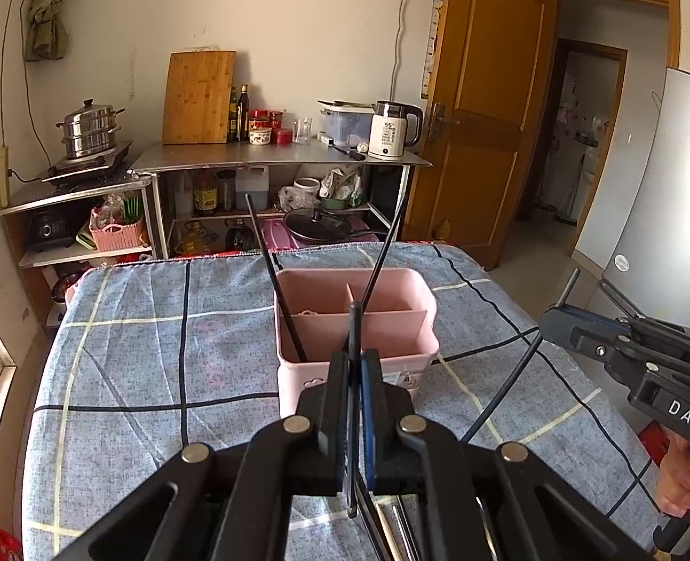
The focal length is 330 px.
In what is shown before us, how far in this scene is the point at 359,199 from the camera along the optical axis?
1.65m

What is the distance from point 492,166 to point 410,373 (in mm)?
1633

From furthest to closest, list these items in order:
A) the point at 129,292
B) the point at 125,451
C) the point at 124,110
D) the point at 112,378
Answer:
the point at 124,110
the point at 129,292
the point at 112,378
the point at 125,451

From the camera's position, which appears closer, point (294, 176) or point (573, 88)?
point (294, 176)

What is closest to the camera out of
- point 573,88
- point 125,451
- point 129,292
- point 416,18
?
point 125,451

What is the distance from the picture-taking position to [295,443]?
0.07m

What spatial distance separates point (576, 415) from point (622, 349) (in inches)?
13.16

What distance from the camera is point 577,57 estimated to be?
2086 mm

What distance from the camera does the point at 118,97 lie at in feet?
3.49

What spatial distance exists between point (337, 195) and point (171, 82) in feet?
3.27

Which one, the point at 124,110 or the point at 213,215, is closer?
the point at 124,110

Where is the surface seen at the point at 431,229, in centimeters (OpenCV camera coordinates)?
(45.7, -27.0, 168.6)

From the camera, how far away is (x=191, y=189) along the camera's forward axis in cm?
132.5

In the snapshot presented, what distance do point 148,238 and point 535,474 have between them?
1312 mm

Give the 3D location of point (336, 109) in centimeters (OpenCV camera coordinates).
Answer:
(-3.7, -73.2, 127.3)

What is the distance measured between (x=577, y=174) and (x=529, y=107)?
2.51 m

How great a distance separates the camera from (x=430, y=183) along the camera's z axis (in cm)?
151.1

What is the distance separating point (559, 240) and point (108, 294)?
352.0 centimetres

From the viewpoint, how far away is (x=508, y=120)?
1434 mm

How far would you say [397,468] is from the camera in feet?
0.23

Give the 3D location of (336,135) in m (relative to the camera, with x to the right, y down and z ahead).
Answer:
(-0.038, -0.654, 1.385)

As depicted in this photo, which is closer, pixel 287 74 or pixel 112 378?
pixel 112 378

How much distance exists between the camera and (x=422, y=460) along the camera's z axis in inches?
2.68
